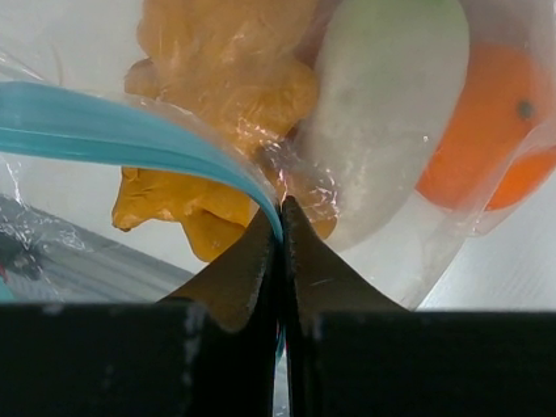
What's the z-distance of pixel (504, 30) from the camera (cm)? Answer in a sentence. Measured from the camera, pixel (504, 30) is 23.2 cm away.
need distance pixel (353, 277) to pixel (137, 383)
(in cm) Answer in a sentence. As the crow flies, pixel (353, 277) to pixel (137, 383) is 6.6 cm.
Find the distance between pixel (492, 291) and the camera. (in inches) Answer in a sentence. Measured from the camera, pixel (492, 291) is 14.3 in away.
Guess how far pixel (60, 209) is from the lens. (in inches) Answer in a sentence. From the lens, pixel (60, 209) is about 18.1 in away.
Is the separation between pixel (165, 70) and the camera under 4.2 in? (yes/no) No.
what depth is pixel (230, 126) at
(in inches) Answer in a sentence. From the lens, pixel (230, 126) is about 8.3 in away.
